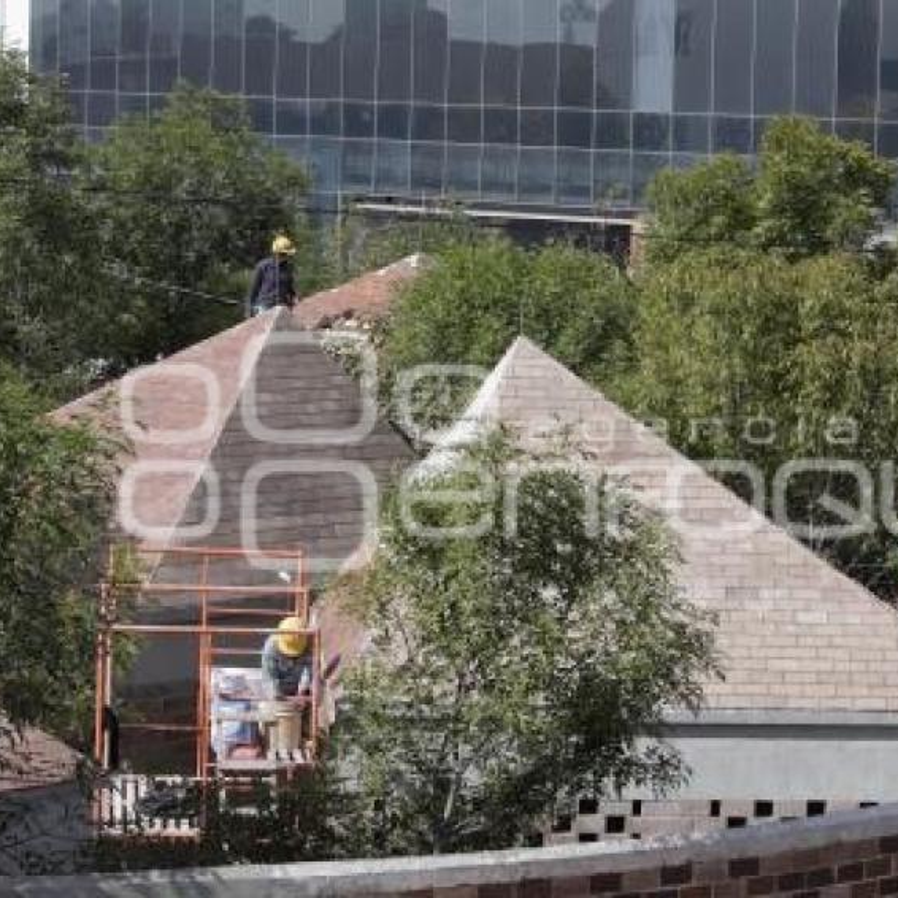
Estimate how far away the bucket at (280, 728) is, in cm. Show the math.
Endpoints: (278, 699), (278, 758)
True size ≈ 37.5 cm
Apparent size = 758 - 699 = 59 px
Focal length ≈ 2800 px
Depth = focal length · true size / apparent size = 2800 · 37.5 / 59 = 1779.7 cm
